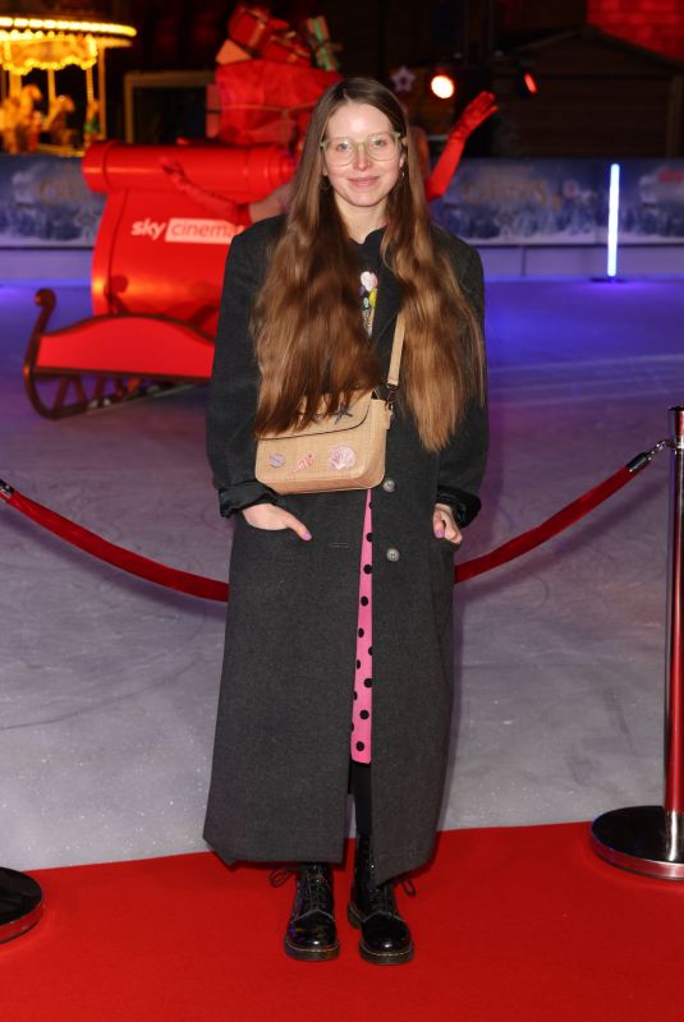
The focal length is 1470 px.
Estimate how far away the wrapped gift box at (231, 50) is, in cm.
770.7
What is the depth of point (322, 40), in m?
8.039
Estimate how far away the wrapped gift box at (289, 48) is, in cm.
766.0
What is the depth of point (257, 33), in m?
7.633
